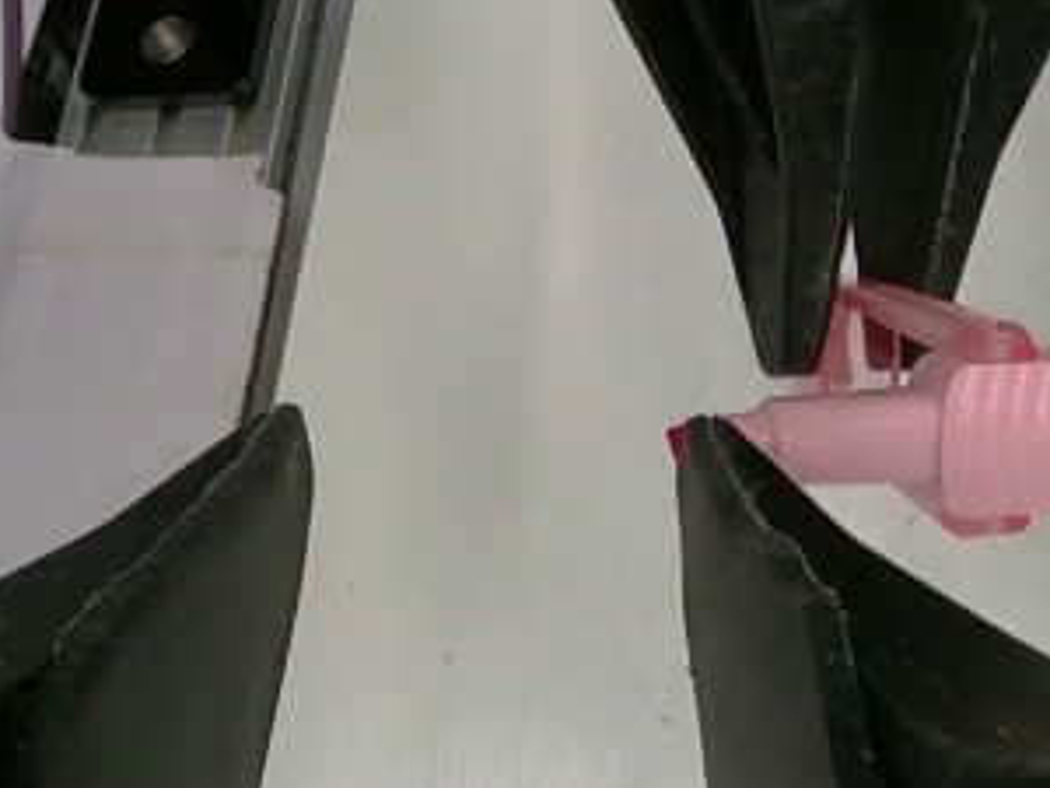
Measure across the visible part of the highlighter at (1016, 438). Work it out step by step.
Actual size ≈ 2.3 cm
Endpoints: (1001, 532), (1032, 342)
Apparent size = sqrt((1032 - 1001)^2 + (532 - 342)^2) = 193 px
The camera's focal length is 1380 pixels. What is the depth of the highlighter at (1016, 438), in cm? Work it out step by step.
Distance from the camera = focal length * actual size / apparent size = 1380 * 2.3 / 193 = 16.4 cm
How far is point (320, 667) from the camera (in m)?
0.408
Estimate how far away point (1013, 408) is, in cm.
15.9
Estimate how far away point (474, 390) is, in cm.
43.6
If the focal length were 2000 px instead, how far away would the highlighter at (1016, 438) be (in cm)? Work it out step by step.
Distance from the camera = focal length * actual size / apparent size = 2000 * 2.3 / 193 = 23.8 cm
